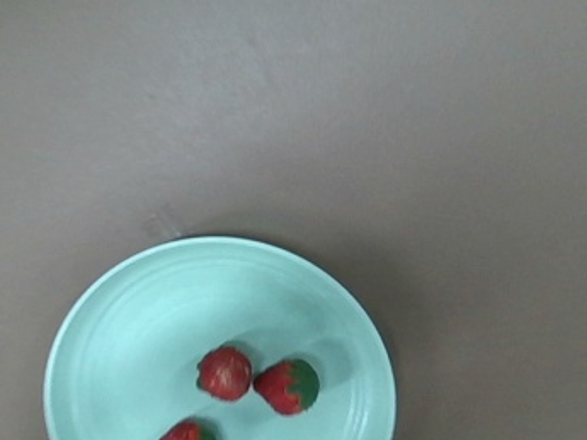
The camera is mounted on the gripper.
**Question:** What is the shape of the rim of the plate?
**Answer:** The rim of the plate is round.

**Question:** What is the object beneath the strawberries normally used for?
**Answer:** It is normally used for holding or serving food.

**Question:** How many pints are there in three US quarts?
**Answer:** There are six US pints in three US quarts.

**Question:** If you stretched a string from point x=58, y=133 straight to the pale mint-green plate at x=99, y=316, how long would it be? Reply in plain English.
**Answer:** approx 4 inches

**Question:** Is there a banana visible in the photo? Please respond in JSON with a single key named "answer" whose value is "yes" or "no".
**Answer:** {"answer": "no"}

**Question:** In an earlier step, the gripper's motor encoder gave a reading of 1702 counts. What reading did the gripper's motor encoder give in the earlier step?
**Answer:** The gripper's motor encoder gave a reading of 1702 counts.

